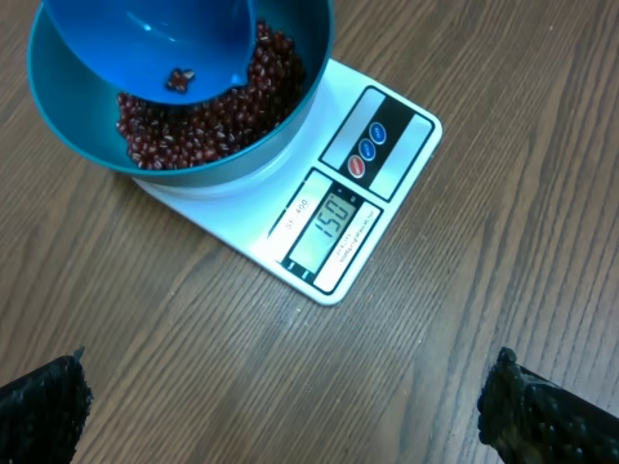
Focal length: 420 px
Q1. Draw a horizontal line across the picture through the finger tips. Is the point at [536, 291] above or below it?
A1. Above

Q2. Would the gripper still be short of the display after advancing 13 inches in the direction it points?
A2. No

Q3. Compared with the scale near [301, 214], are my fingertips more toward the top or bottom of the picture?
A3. Bottom

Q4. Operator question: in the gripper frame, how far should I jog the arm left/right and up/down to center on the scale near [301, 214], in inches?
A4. Right 0.2 inches; down 1.5 inches

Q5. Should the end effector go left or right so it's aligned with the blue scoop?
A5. Left

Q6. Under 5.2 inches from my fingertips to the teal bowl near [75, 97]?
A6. No

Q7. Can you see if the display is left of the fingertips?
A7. No

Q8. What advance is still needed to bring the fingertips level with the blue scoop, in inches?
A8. ~7.5 inches

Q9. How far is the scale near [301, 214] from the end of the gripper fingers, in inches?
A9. ~7.4 inches

